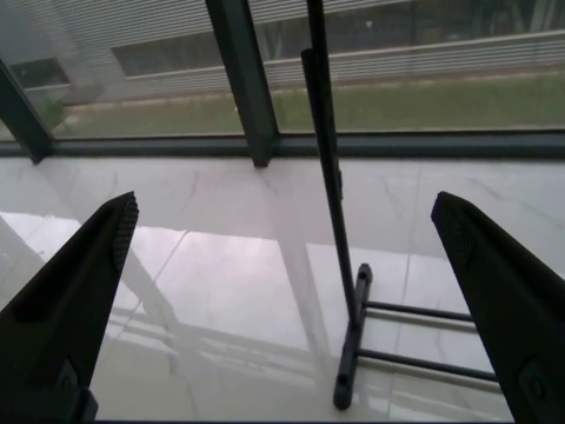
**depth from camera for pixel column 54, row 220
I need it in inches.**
53.0 in

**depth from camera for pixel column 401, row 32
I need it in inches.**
43.2 in

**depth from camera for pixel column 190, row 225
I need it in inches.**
44.9 in

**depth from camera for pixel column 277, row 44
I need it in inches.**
47.7 in

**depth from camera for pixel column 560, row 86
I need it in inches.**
42.3 in

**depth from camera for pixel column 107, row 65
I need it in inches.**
56.6 in

